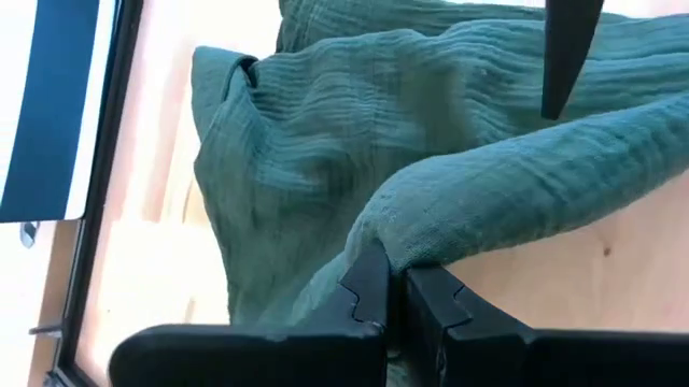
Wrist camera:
measured depth of the point at (110, 278) ... 45 centimeters
closest between the point at (657, 19) and the point at (71, 270) ... the point at (657, 19)
point-to-point distance the point at (71, 270)–the point at (657, 19) ... 65 centimeters
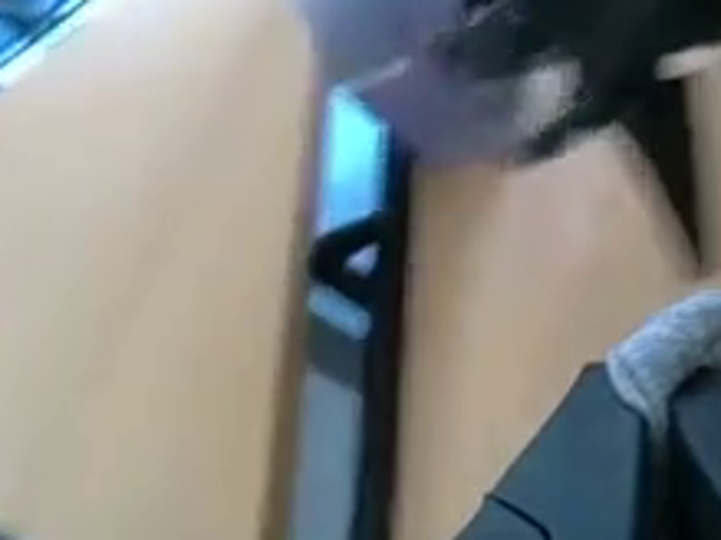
measured depth of the point at (294, 324) ... 79 centimeters
closest between the point at (37, 93) and the point at (426, 498) ... the point at (426, 498)
point-to-point distance the point at (340, 327)–the point at (294, 324) ... 4 centimeters
